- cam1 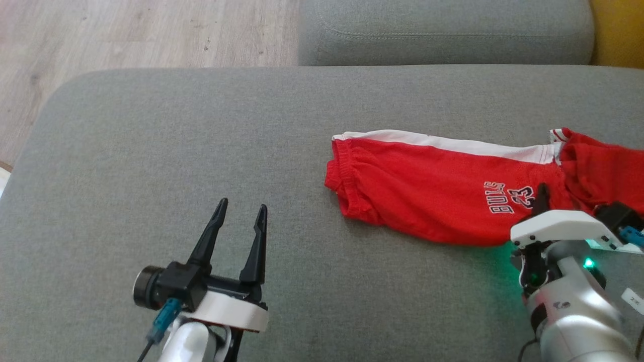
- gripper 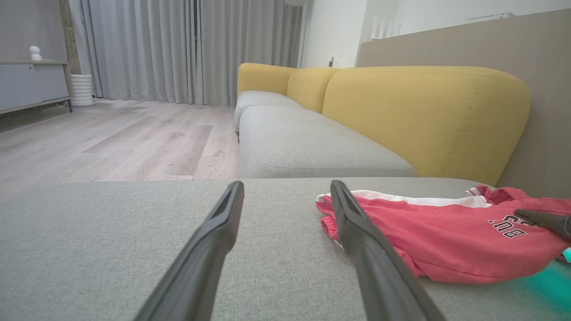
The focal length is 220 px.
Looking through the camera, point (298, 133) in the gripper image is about 81.9 cm away.
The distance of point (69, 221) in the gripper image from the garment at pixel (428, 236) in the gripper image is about 42.7 cm.
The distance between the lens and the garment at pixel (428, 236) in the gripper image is 23.2 cm.
